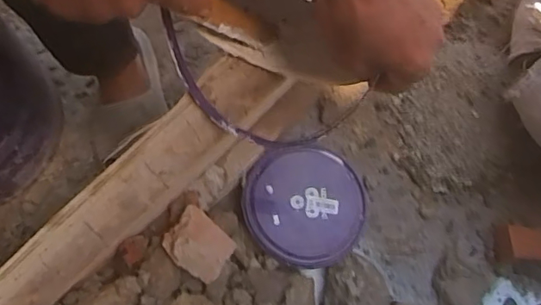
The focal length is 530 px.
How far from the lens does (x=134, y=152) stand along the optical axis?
19.49 inches

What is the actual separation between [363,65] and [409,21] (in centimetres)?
4.4

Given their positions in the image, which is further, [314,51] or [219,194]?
[219,194]

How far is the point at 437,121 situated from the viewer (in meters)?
0.76

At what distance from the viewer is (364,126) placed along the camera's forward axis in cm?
78.9

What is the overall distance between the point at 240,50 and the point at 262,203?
0.28 m

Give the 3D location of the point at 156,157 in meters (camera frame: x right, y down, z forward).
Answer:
(-0.107, 0.004, 0.500)

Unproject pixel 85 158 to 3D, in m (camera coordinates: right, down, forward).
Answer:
(-0.279, 0.008, 0.807)

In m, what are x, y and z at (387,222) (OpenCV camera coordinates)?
(0.169, 0.102, 0.774)

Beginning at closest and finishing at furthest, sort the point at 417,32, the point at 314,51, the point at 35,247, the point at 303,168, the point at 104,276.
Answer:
the point at 417,32
the point at 35,247
the point at 314,51
the point at 104,276
the point at 303,168

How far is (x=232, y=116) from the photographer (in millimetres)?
536

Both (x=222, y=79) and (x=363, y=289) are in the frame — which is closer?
(x=222, y=79)

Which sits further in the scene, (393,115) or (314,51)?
(393,115)

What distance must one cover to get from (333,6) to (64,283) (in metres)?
0.35

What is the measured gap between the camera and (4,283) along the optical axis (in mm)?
464

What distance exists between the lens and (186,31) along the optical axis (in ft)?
2.84

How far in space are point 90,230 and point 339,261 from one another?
0.37 meters

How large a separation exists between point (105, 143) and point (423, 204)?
1.523 feet

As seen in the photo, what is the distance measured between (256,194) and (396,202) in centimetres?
20.7

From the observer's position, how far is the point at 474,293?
0.73 m

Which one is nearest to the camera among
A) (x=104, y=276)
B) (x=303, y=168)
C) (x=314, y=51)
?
(x=314, y=51)

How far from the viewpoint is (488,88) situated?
0.72 meters

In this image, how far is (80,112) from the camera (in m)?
0.83
